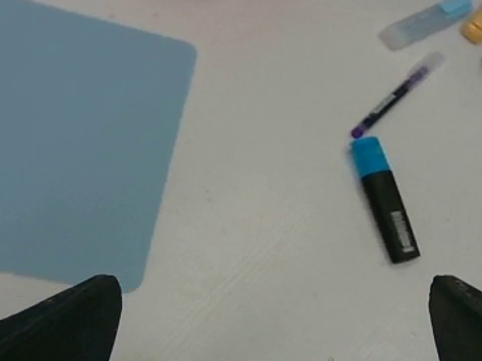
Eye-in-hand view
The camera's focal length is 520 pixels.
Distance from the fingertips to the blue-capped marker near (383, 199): 26.7 cm.
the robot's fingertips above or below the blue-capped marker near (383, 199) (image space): Below.
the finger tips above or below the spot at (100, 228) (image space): Below.
